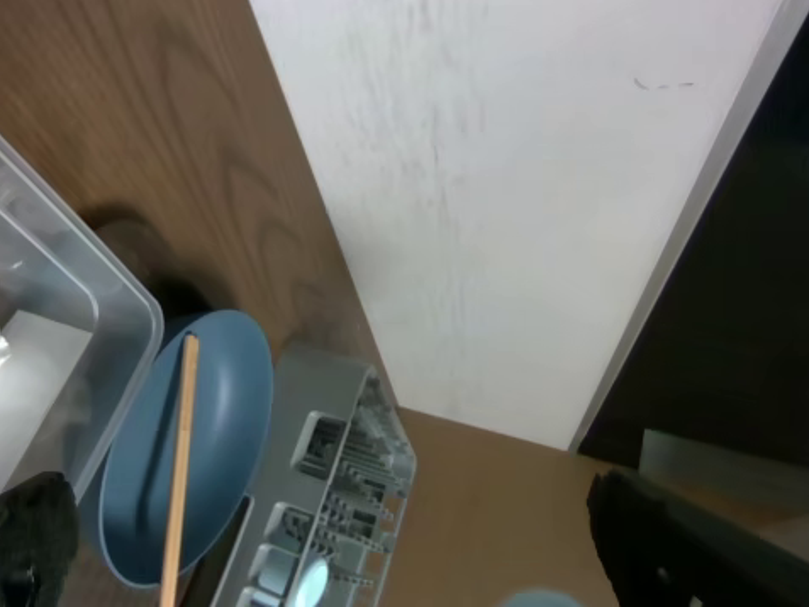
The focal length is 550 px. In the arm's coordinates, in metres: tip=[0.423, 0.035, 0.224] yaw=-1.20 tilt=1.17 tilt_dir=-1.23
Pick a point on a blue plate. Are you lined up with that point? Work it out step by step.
Blue plate: at (124, 504)
Where the gripper would land if lowered vertically: left of the image
Offset right in the image: about 0.148 m
Offset up in the image: about -0.249 m
Image right, in the arm's axes = (cos(yaw), sin(yaw)) = (cos(-1.20), sin(-1.20)) = (0.362, -0.932)
Image up, in the arm's axes = (-sin(yaw), cos(yaw)) = (0.932, 0.362)
Move = offset right * image right + offset up * image up = 0.148 * (0.362, -0.932) + (-0.249) * (0.932, 0.362) = (-0.178, -0.228) m
Goal = tip + move = (0.423, 0.035) + (-0.178, -0.228) = (0.245, -0.193) m
Distance to move = sqrt((-0.178)^2 + (-0.228)^2) = 0.289 m
Lined up (within 0.02 m)? 0.289 >= 0.02, so no
